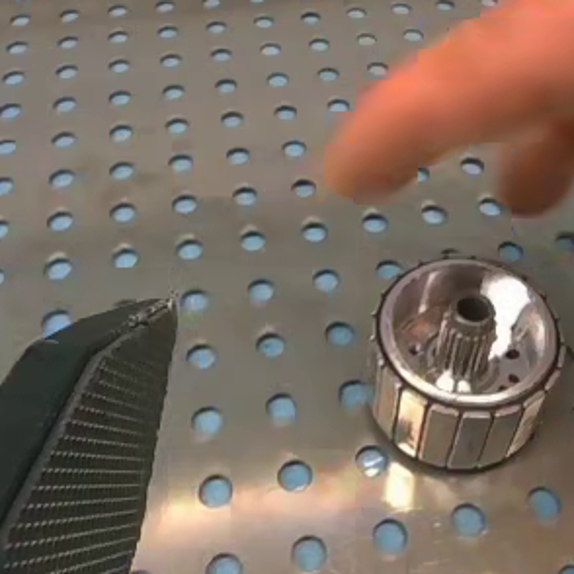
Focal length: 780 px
**Jaw opening for the ribbed silver roller at (x=465, y=334)?**
3.7 centimetres.

**camera to the ribbed silver roller at (x=465, y=334) distance pls**
15.5 centimetres.

